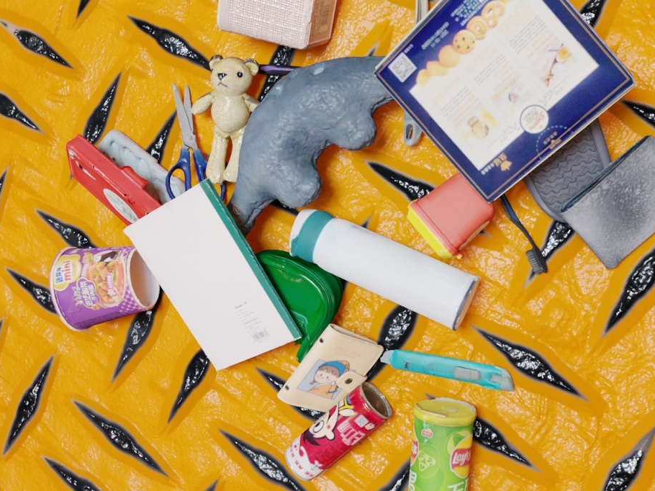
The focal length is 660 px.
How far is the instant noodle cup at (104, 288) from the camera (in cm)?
84.7
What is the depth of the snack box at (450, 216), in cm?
72.9
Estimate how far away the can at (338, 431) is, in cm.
79.4
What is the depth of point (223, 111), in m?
0.78
